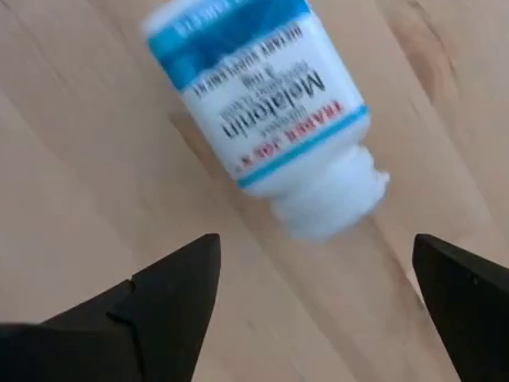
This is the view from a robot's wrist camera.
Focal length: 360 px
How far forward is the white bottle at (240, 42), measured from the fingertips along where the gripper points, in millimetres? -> I'd say 9 mm.
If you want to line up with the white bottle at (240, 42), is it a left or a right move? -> From what I can see, left.
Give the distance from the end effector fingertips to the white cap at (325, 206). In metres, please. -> approx 0.012 m
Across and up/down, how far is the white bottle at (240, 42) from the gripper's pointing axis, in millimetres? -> Go 24 mm left and 58 mm up.
